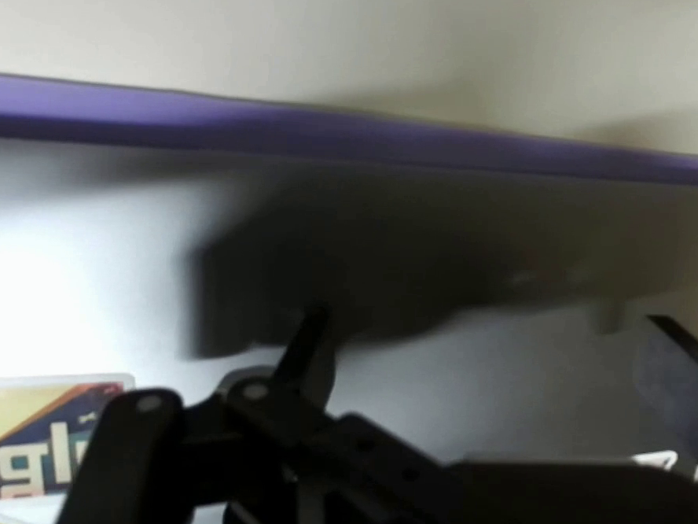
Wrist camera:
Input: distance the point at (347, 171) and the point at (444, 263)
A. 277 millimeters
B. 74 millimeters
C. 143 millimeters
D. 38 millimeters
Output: D
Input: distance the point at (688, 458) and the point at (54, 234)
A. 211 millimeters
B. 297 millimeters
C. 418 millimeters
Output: A
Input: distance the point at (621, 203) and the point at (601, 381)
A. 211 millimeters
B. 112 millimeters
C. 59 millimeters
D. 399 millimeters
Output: C
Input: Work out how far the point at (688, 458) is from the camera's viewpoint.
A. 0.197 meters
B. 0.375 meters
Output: A
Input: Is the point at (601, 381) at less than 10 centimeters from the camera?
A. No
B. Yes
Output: A
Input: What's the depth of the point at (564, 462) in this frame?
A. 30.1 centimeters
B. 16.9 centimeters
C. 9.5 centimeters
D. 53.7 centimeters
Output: C
